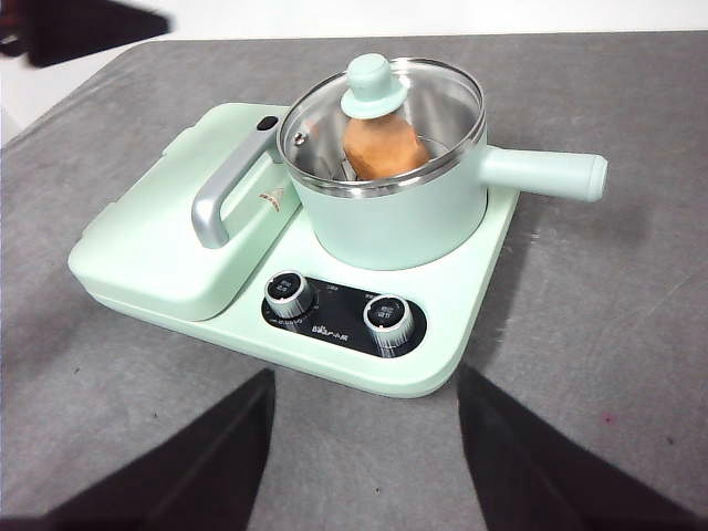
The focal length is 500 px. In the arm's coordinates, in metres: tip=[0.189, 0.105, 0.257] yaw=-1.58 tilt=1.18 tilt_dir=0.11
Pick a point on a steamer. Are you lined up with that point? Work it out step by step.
Steamer: pixel (398, 227)
Where the gripper would land if lowered straight down: below the image
Gap right in the image ≈ -0.010 m
Gap up in the image ≈ 0.204 m
Image right, in the arm's axes = (cos(yaw), sin(yaw)) = (cos(-1.58), sin(-1.58)) = (-0.009, -1.000)
Image up, in the arm's axes = (-sin(yaw), cos(yaw)) = (1.000, -0.009)
Move = gap right × image right + gap up × image up = -0.010 × (-0.009, -1.000) + 0.204 × (1.000, -0.009) = (0.204, 0.008) m
Target = tip + move = (0.189, 0.105) + (0.204, 0.008) = (0.393, 0.113) m
Length of the move = √(0.204² + 0.008²) = 0.204 m
Lined up (within 0.02 m)? 0.204 ≥ 0.02, so no
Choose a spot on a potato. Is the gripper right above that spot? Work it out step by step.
Potato: pixel (383, 149)
Where the gripper would land if lowered straight down: below the image
Gap right in the image ≈ -0.011 m
Gap up in the image ≈ 0.252 m
Image right, in the arm's axes = (cos(yaw), sin(yaw)) = (cos(-1.58), sin(-1.58)) = (-0.009, -1.000)
Image up, in the arm's axes = (-sin(yaw), cos(yaw)) = (1.000, -0.009)
Move = gap right × image right + gap up × image up = -0.011 × (-0.009, -1.000) + 0.252 × (1.000, -0.009) = (0.252, 0.009) m
Target = tip + move = (0.189, 0.105) + (0.252, 0.009) = (0.441, 0.114) m
Length of the move = √(0.252² + 0.009²) = 0.252 m
Lined up (within 0.02 m)? 0.252 ≥ 0.02, so no
